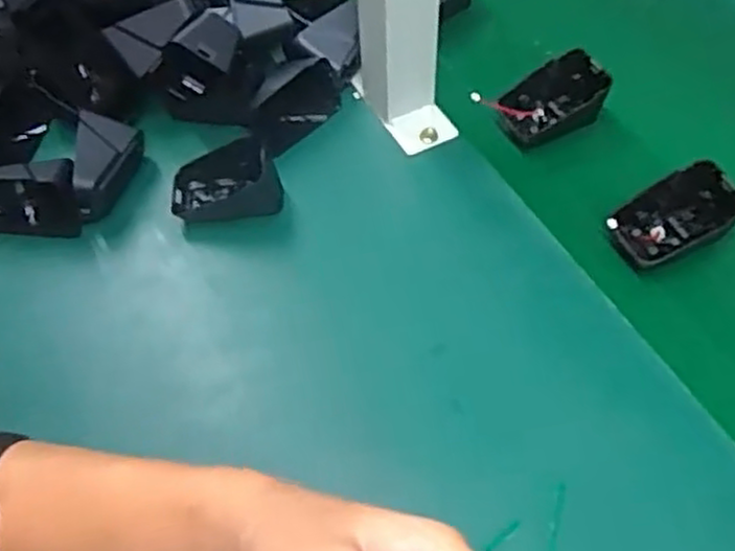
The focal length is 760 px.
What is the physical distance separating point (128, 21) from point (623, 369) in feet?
1.229

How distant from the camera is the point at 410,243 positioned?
1.578 ft

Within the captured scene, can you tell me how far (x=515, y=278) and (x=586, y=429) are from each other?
0.327ft

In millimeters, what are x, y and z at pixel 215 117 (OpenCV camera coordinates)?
(-108, -112, 535)

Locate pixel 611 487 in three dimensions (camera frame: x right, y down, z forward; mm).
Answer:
(123, 108, 389)

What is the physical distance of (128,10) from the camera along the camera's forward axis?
0.489 m

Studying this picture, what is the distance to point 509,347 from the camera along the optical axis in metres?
0.437

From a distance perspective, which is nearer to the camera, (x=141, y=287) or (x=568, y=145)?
(x=141, y=287)

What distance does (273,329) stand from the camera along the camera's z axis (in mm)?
450

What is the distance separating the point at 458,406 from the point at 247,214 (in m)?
0.183

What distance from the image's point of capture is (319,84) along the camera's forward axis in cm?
53.1

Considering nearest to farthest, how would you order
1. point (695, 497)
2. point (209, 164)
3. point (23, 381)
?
point (695, 497), point (23, 381), point (209, 164)

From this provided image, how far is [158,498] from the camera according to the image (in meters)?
0.318

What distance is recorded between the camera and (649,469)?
389 millimetres

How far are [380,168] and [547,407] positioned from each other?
0.646 ft

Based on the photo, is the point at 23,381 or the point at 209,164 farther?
the point at 209,164

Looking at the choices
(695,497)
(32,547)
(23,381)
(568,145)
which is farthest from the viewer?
(568,145)

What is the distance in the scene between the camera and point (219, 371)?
43.6 centimetres

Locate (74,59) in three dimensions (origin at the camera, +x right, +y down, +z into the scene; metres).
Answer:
(-0.205, -0.151, 0.524)

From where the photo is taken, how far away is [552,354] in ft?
1.417

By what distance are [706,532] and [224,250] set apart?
1.019 ft

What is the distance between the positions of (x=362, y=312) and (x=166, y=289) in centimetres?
12.1

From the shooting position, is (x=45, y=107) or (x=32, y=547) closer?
(x=32, y=547)
